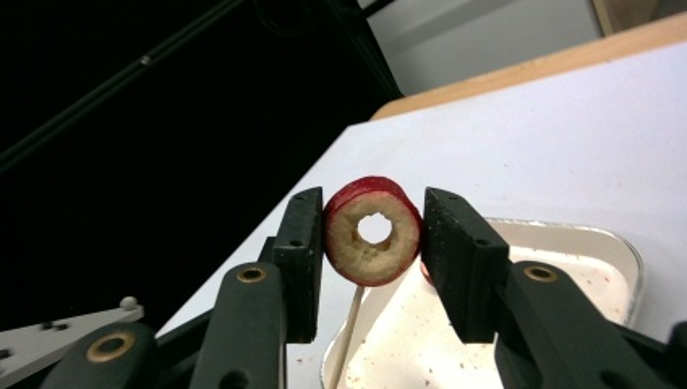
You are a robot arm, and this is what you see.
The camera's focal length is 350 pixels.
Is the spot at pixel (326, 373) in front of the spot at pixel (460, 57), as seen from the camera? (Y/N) Y
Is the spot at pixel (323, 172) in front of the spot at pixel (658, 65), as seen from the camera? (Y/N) N
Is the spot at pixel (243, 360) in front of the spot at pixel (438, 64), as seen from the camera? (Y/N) Y
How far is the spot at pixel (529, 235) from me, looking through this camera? 216mm
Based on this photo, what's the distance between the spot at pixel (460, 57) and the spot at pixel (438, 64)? 114mm
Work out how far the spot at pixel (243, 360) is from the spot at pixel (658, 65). 367mm
